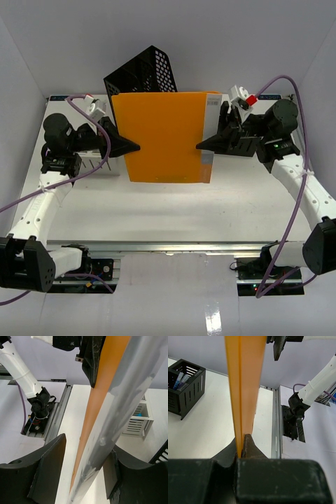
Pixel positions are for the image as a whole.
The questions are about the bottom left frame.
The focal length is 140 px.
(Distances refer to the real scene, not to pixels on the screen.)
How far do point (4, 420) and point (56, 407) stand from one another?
26.0 centimetres

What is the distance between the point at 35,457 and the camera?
0.08 metres

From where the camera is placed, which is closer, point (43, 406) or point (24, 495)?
point (24, 495)

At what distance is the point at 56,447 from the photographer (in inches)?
4.23

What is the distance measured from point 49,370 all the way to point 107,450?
2.787 feet

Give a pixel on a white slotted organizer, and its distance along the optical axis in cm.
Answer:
[138,420], 48.7 cm

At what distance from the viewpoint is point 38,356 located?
786 mm

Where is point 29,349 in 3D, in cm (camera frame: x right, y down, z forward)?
(-29.7, -38.7, 75.9)

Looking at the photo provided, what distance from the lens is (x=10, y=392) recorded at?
0.83 metres

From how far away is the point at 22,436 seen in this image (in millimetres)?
603

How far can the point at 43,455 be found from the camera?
86 millimetres

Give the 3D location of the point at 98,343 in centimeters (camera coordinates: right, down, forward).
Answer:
(2.7, -14.6, 26.2)

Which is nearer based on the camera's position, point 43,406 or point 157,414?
point 43,406

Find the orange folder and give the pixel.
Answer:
(99, 406)

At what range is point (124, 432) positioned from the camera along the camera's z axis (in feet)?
1.84

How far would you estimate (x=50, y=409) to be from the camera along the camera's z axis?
0.70 metres

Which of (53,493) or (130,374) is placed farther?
(53,493)

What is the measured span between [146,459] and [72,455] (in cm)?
28.2

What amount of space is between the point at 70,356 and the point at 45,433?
1.470 ft
